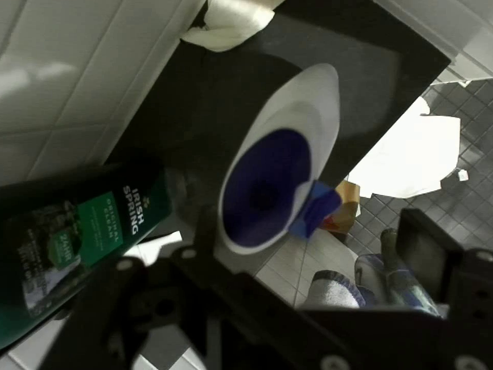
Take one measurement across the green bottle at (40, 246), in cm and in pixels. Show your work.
Physical span ≈ 8.5 cm
Edges: (26, 181), (55, 310)
Apparent span = √((55 − 26)² + (310 − 181)²) = 132 px
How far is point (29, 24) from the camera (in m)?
0.214
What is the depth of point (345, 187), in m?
1.060
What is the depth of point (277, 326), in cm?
8.0
